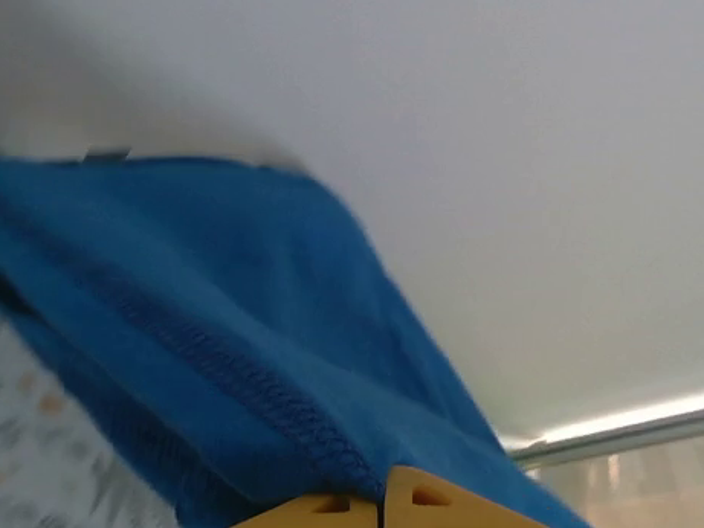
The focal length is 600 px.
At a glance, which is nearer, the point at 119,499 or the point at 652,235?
the point at 119,499

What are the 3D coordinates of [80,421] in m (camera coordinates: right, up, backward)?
(-0.229, -0.134, -0.508)

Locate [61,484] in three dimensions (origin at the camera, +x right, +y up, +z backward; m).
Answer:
(-0.230, -0.175, -0.475)

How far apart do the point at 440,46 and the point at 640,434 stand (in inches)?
28.75

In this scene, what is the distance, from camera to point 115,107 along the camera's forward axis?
0.517 meters

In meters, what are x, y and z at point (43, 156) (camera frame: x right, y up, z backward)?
(-0.283, 0.099, -0.558)

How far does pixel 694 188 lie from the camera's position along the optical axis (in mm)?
572

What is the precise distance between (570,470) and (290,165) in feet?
2.441

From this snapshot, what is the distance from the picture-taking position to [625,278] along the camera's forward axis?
2.210 feet

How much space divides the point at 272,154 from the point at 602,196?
319mm

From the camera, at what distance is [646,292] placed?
690mm

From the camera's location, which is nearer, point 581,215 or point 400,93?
point 400,93

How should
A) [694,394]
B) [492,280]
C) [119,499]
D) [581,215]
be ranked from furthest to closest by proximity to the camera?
[694,394], [492,280], [581,215], [119,499]

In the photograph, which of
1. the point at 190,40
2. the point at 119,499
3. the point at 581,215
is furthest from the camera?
the point at 581,215

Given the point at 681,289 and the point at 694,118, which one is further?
the point at 681,289

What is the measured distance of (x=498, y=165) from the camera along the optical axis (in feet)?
1.812

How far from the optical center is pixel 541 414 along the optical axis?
914mm

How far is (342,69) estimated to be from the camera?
1.588ft

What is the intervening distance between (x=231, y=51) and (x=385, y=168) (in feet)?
0.557

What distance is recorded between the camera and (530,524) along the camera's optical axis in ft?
0.234

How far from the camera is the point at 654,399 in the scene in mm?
882

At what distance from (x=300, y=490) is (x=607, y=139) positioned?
52.7cm

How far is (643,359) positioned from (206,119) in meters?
0.640
